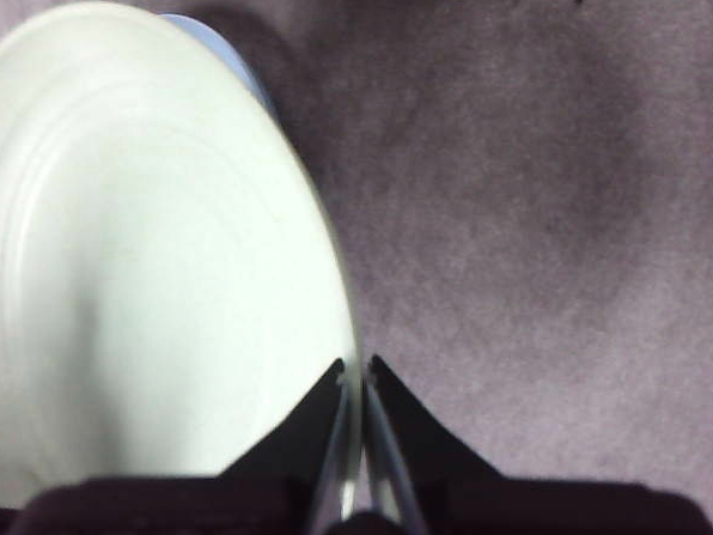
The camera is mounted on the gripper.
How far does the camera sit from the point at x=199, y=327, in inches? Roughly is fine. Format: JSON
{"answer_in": 7}
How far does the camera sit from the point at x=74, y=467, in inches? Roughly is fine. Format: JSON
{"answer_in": 8}
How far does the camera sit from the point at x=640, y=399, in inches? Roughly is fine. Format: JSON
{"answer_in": 8}
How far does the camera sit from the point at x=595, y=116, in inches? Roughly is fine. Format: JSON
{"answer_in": 8}
